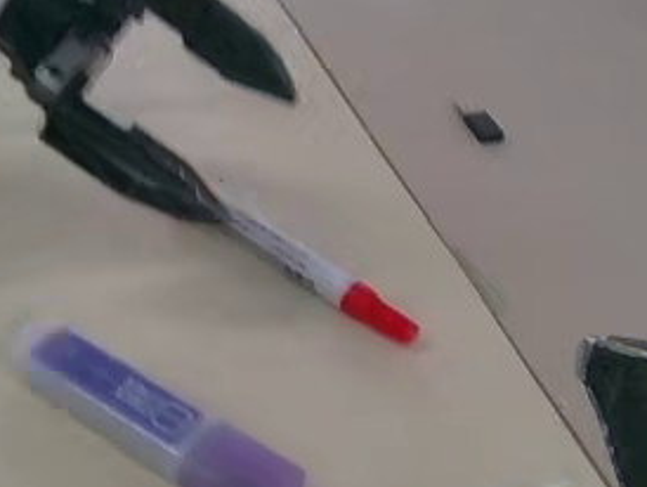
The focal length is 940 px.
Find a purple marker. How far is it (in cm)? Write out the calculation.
Position in the image: (232, 471)
Edge pixels: (134, 457), (174, 393)
Apparent size = √((174 − 134)² + (457 − 393)²) = 75 px
Real size ≈ 2.5 cm
Distance = focal length × real size ÷ apparent size = 940 × 2.5 ÷ 75 = 31.3 cm
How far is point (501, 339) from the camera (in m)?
0.375
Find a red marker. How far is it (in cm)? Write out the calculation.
Position in the image: (291, 256)
Edge pixels: (230, 214), (415, 338)
Apparent size = √((415 − 230)² + (338 − 214)²) = 223 px
Real size ≈ 9.4 cm
Distance = focal length × real size ÷ apparent size = 940 × 9.4 ÷ 223 = 39.6 cm
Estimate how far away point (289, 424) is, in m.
0.333
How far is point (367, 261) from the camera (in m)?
0.404
